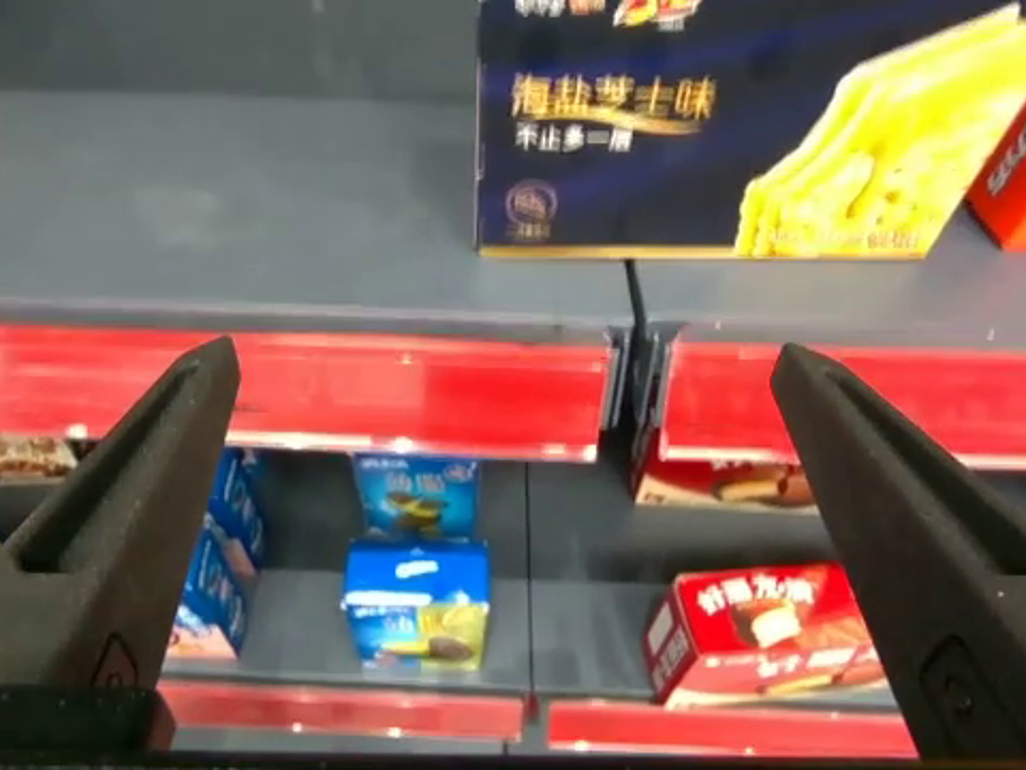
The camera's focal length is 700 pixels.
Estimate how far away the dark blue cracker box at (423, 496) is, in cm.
58.0
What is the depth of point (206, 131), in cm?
31.1
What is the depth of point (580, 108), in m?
0.218
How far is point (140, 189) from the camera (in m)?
0.282
